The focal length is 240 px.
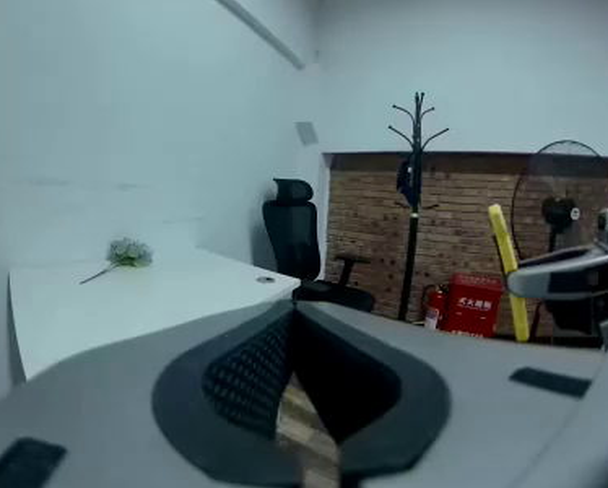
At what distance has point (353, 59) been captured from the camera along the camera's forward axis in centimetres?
170.9

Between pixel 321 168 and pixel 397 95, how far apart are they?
2.918ft

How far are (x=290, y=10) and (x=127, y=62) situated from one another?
147.7 cm

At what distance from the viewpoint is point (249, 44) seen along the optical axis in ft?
4.00

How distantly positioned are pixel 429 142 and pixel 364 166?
59.1 cm

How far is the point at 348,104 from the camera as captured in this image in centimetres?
180.8

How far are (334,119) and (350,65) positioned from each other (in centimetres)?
51.7

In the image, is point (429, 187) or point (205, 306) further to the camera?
point (429, 187)

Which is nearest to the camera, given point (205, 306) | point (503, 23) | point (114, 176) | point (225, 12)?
point (205, 306)

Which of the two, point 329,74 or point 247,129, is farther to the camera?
point 329,74

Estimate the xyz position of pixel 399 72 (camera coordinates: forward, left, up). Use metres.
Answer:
(1.585, -0.796, 1.334)

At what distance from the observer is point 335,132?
189.7 centimetres

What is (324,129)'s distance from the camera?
1.93 m

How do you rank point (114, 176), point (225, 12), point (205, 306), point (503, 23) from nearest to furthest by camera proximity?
point (205, 306) < point (114, 176) < point (225, 12) < point (503, 23)

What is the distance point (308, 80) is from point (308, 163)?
2.401ft

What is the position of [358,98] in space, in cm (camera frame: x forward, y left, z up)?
(176.4, -47.0, 118.1)

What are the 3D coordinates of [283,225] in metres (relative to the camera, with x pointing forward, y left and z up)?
(1.594, 0.132, 0.118)

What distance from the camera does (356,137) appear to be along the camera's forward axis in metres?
1.83

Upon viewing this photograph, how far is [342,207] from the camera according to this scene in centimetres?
217.9

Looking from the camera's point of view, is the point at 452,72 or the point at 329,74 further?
the point at 329,74

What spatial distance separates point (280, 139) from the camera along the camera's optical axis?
1721mm

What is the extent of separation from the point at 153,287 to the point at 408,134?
1.86 meters

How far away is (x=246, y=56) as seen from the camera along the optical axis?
122.4 cm
